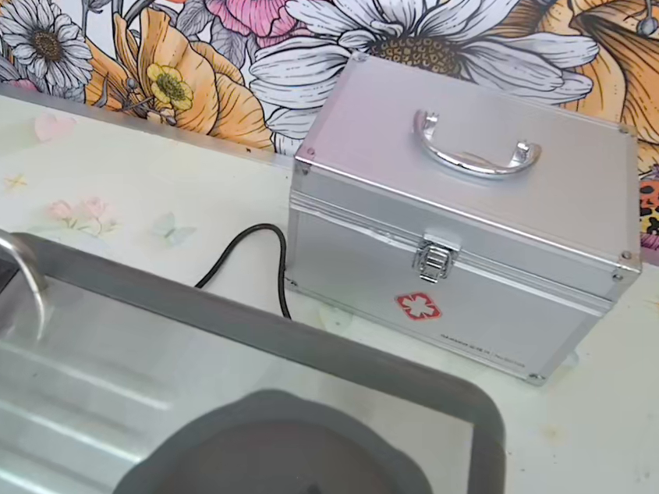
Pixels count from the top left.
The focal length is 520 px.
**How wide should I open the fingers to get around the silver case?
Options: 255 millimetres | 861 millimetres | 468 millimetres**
255 millimetres

